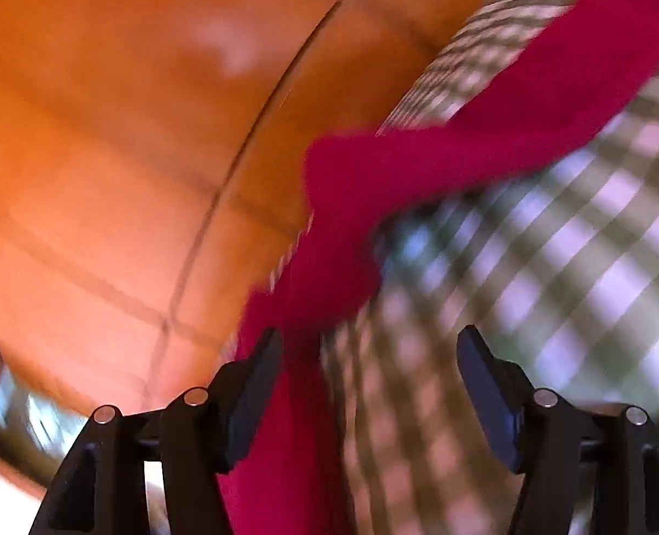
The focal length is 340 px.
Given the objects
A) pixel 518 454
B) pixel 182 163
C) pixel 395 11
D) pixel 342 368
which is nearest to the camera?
pixel 518 454

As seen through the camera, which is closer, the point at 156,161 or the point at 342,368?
the point at 342,368

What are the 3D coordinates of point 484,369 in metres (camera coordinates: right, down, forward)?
(0.043, 0.030, 0.085)

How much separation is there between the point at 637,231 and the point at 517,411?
7.6cm

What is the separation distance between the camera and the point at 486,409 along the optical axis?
0.080 m

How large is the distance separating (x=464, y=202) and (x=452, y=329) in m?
0.079

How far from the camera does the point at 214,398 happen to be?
81 millimetres

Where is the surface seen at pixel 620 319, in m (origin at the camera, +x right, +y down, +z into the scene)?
(0.088, 0.017, 0.074)

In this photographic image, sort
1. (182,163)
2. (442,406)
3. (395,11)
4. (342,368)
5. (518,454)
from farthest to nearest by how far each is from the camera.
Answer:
(182,163) > (395,11) > (342,368) > (442,406) > (518,454)

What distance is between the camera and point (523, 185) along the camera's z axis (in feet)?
0.466

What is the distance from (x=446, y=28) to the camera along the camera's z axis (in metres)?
0.407

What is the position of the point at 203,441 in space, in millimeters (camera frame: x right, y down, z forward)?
(-30, 40, 67)

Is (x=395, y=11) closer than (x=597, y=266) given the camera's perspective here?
No

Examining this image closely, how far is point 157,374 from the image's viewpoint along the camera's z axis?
2.867 ft

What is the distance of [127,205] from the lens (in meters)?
0.566

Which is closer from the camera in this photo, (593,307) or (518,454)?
(518,454)

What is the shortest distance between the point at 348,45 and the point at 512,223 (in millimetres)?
434

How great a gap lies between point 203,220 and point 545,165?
22.84 inches

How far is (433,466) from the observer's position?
12.2 centimetres

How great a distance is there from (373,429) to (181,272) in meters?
0.603

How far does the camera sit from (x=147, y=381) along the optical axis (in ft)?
2.927

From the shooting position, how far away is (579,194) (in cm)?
10.8

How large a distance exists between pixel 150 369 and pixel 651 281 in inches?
41.41
